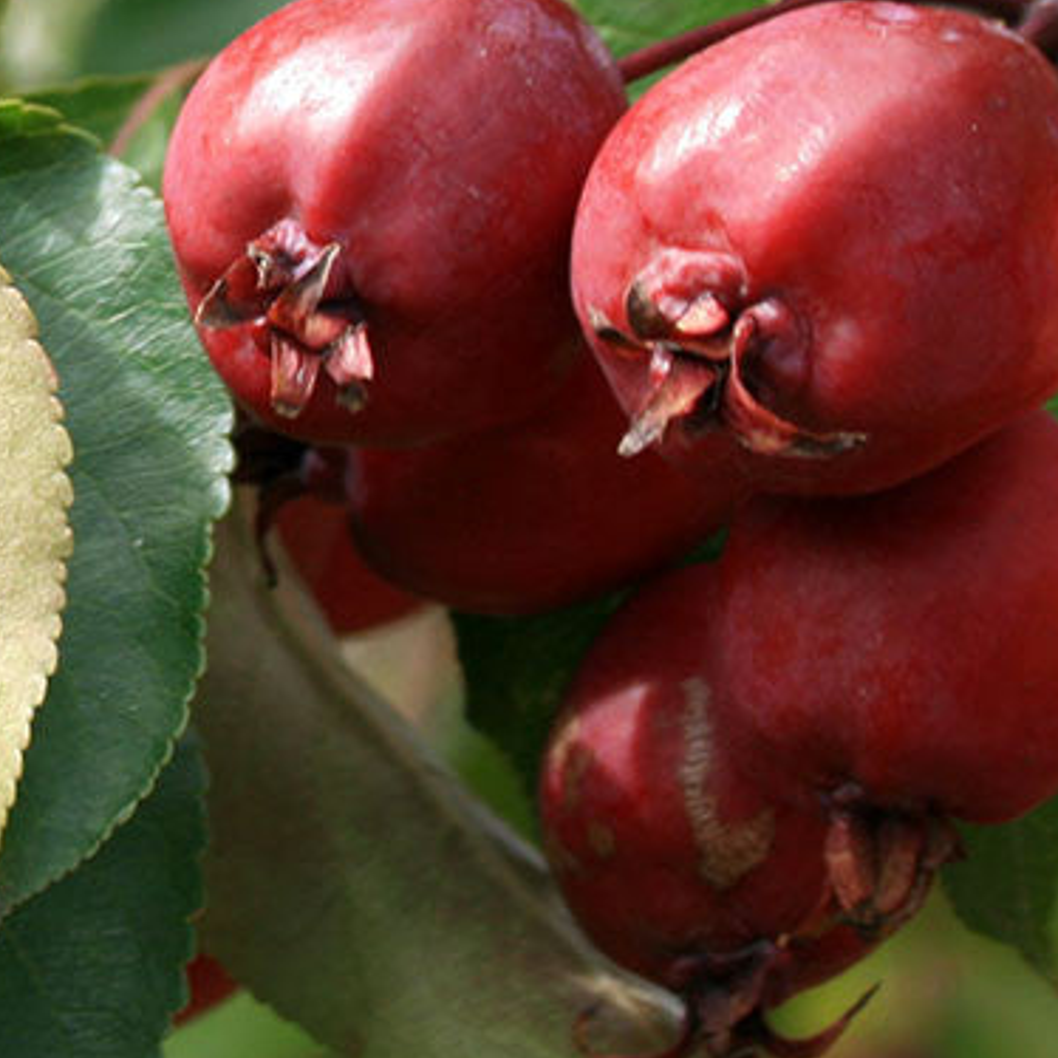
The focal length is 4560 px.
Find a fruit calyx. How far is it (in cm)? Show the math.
Position in the image: (714, 357)
Edge pixels: (637, 272), (810, 459)
Apparent size = √((810 − 637)² + (459 − 272)²) = 255 px
Actual size ≈ 1.3 cm
Distance = focal length × actual size / apparent size = 4560 × 1.3 / 255 = 23.2 cm
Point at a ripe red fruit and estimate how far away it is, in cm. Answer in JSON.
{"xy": [841, 244], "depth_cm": 23.6}
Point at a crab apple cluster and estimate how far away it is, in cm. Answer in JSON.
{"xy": [691, 425], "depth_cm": 23.9}
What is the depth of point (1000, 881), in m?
0.28
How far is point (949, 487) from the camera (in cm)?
25.0
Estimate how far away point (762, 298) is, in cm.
23.6
